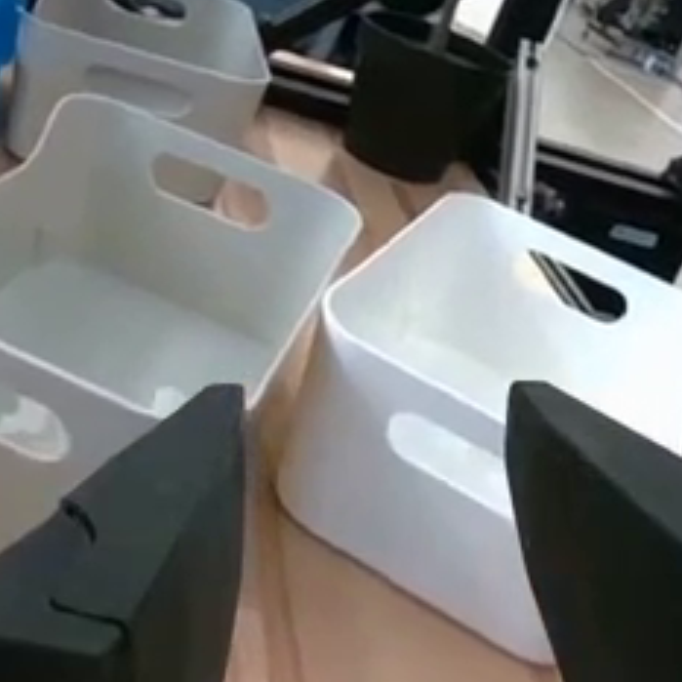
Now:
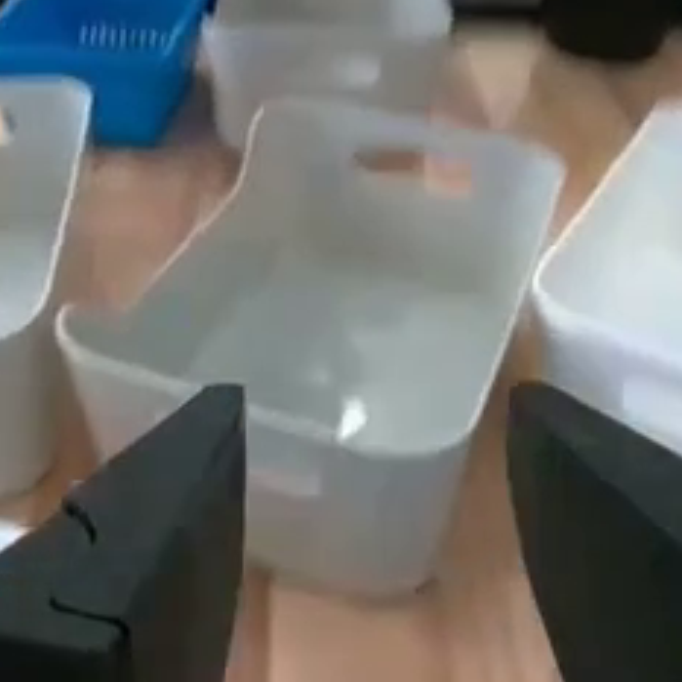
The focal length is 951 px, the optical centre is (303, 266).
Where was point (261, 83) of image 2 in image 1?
[69, 85]
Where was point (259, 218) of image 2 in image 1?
[39, 206]
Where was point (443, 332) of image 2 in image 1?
[209, 360]
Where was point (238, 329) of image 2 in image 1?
out of view
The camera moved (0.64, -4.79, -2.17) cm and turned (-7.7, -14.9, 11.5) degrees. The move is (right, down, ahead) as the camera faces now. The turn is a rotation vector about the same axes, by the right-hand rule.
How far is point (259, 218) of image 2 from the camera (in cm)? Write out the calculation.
Match in image 1: (39, 206)
Lens distortion: small
Without the rotation = (39, 206) rotated by (7.7, 14.9, -11.5) degrees = (271, 109)
Disparity in y = 109 - 218 = -109 px
Pixels from centre = 109 - 266 = -157 px
Depth = (focal length * move down - pixels from centre * move ahead) / disparity = (951 * (-4.79) - (-157) * (-2.17)) / (-109) = (-4555.29 - 340.69) / (-109) = -4895.98 / (-109) = 44.9 cm
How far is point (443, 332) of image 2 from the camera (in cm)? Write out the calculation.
Match in image 1: (209, 360)
Lens distortion: small
Without the rotation = (209, 360) rotated by (7.7, 14.9, -11.5) degrees = (464, 224)
Disparity in y = 224 - 332 = -108 px
Pixels from centre = 224 - 266 = -42 px
Depth = (focal length * move down - pixels from centre * move ahead) / disparity = (951 * (-4.79) - (-42) * (-2.17)) / (-108) = (-4555.29 - 91.14) / (-108) = -4646.43 / (-108) = 43.0 cm
